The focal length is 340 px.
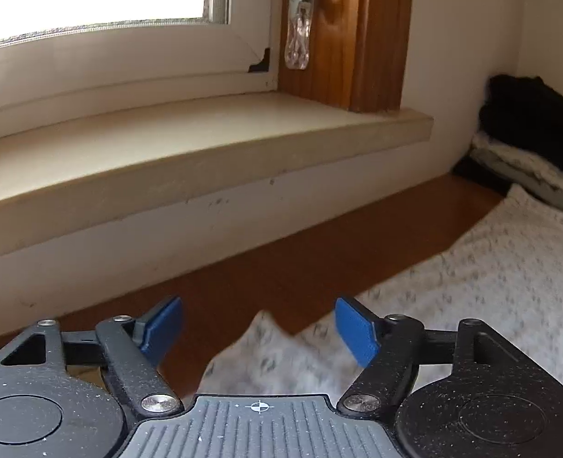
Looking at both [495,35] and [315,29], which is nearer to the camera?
[315,29]

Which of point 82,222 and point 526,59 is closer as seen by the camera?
point 82,222

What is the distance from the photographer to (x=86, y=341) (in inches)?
3.27

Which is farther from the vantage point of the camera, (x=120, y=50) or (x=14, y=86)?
(x=120, y=50)

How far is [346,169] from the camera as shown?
13.50 inches

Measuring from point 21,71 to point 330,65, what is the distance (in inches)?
10.54

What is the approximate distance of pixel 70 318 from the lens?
0.208 m

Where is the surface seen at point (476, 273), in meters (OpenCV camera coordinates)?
(0.183, 0.042, 0.291)

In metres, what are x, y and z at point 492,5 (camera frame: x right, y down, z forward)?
(0.376, -0.380, 0.433)

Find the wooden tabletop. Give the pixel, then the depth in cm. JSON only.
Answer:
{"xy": [284, 271], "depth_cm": 28.4}

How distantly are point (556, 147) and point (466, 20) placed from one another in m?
0.256

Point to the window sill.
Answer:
[169, 151]

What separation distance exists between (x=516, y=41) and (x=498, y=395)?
2.778 feet

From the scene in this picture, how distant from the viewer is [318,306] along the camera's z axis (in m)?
0.253

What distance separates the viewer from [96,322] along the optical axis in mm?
211

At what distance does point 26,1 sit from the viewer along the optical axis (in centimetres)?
18.5

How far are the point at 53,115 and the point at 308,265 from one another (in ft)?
0.811

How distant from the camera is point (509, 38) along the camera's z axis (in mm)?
533

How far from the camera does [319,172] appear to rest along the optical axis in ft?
1.047
